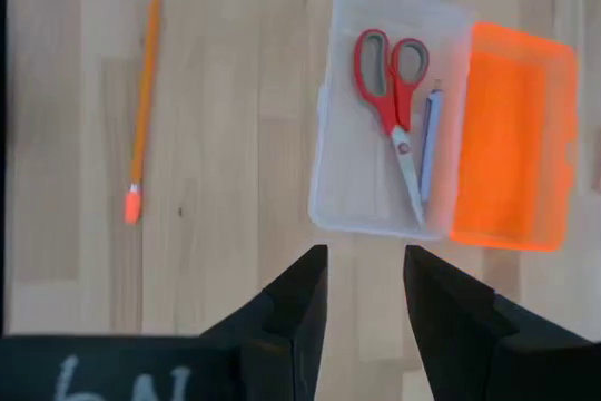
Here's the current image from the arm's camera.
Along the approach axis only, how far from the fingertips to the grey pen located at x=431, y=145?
approx. 25.5 centimeters
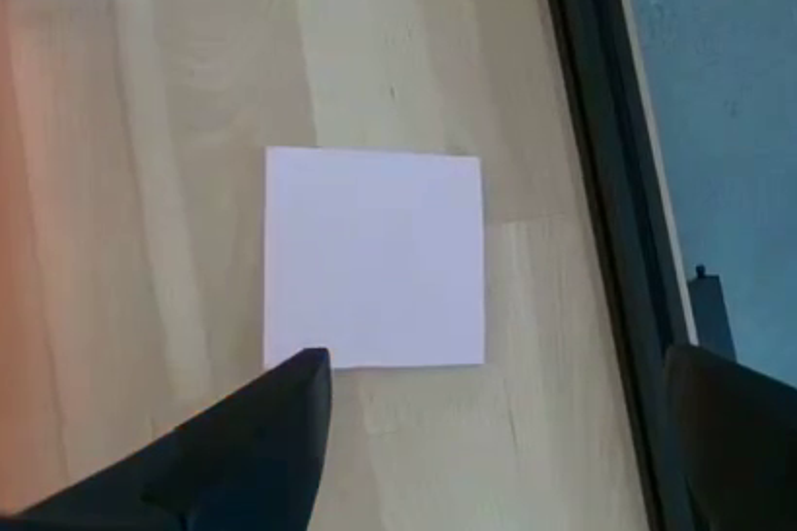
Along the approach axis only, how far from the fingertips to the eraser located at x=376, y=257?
approx. 11.7 centimeters
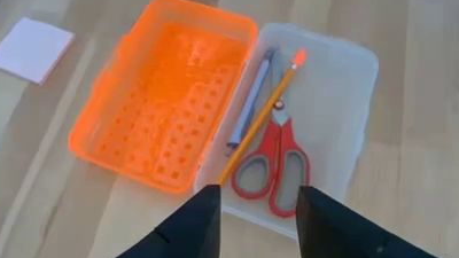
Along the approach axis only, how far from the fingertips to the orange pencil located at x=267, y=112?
approx. 29.0 centimeters
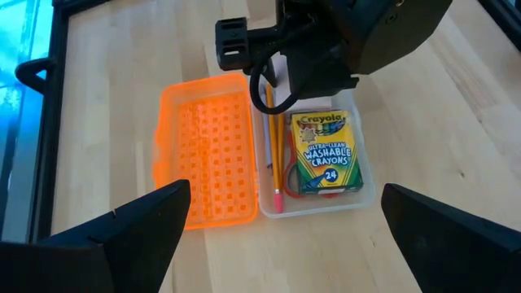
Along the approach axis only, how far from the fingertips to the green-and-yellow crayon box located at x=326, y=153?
approx. 19.2 centimeters
